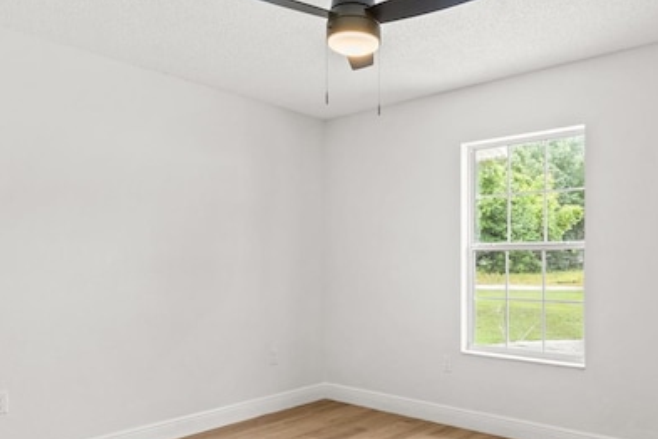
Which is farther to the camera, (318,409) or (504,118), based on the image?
(318,409)

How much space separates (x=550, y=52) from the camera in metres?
3.48

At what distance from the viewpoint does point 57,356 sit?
3597 mm

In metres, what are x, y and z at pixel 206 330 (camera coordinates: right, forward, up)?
(-0.93, 4.34, -0.87)

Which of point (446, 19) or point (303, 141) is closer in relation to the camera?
point (446, 19)

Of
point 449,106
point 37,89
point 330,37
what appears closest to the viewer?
point 330,37

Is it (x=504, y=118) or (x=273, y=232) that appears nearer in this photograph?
(x=504, y=118)

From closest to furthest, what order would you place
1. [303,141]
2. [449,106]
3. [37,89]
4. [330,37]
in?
[330,37], [37,89], [449,106], [303,141]

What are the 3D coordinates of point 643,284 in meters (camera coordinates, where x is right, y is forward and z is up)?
(1.95, 3.16, -0.39)

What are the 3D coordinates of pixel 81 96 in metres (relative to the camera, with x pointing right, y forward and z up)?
(-1.56, 3.85, 0.77)

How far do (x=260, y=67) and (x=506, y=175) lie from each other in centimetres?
195

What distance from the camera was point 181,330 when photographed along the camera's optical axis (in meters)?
4.19

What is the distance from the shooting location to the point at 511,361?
379cm

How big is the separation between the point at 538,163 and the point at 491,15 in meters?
1.28

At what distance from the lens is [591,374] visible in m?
3.34

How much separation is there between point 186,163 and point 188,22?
1.23 m

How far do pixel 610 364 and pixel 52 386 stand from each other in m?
3.50

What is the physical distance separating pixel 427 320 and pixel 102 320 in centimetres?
236

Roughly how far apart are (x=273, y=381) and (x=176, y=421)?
0.92 meters

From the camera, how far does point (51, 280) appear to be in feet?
11.9

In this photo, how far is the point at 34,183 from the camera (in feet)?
11.8

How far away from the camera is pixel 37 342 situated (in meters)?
3.53

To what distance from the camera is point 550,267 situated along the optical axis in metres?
3.76
